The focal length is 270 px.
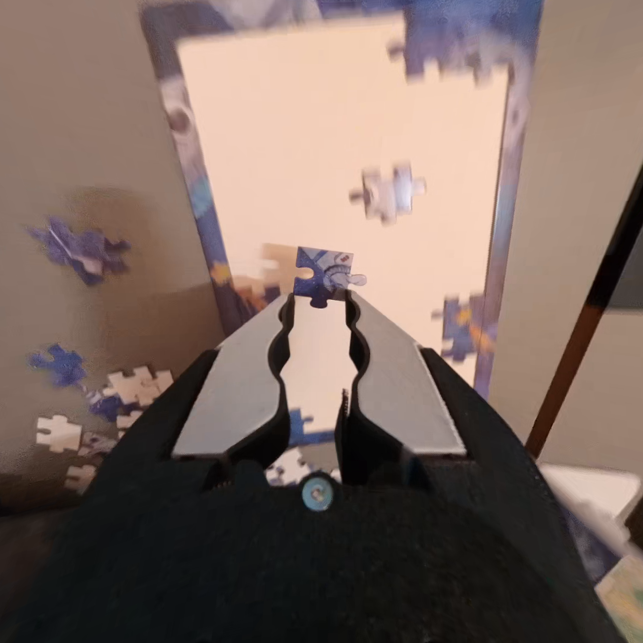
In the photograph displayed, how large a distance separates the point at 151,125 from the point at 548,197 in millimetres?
260

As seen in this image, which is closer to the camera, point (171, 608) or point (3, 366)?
point (171, 608)

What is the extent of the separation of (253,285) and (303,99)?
11.6cm

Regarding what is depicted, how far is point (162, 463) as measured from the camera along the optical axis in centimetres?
6.0

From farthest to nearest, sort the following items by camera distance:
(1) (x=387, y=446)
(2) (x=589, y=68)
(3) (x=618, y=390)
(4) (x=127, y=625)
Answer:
(3) (x=618, y=390) > (2) (x=589, y=68) > (1) (x=387, y=446) > (4) (x=127, y=625)

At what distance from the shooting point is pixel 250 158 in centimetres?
16.6

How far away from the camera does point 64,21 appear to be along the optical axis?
0.137 m

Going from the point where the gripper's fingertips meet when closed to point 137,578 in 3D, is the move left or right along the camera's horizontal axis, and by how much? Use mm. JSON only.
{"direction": "left", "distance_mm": 28}

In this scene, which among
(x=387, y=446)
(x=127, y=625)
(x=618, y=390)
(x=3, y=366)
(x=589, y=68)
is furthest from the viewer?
(x=618, y=390)

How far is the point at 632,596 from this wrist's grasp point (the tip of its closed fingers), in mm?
249

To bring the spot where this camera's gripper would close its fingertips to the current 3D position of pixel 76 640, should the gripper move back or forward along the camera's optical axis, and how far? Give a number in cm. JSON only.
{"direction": "back", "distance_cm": 11.6}

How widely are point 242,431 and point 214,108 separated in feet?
0.588

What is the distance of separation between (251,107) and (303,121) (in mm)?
31

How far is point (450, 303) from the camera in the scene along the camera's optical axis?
21.1 centimetres

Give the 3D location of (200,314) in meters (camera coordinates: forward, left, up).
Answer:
(0.198, 0.089, 0.005)

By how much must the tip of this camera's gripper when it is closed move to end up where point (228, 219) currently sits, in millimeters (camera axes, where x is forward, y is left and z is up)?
(25, 60, 52)

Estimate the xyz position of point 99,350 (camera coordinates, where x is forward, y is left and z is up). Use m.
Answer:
(0.201, 0.165, -0.022)

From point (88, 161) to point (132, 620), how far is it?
0.701 ft

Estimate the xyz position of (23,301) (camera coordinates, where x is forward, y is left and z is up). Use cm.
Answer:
(18.4, 20.3, 1.4)

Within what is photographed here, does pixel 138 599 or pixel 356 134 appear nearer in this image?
pixel 138 599

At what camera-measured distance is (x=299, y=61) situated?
15.1 cm

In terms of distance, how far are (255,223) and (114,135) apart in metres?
0.090

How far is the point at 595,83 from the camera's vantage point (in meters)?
0.166

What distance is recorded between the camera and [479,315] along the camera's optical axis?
0.711 feet

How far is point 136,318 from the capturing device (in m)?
0.195

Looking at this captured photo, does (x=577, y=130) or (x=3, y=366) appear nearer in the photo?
(x=577, y=130)

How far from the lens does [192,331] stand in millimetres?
202
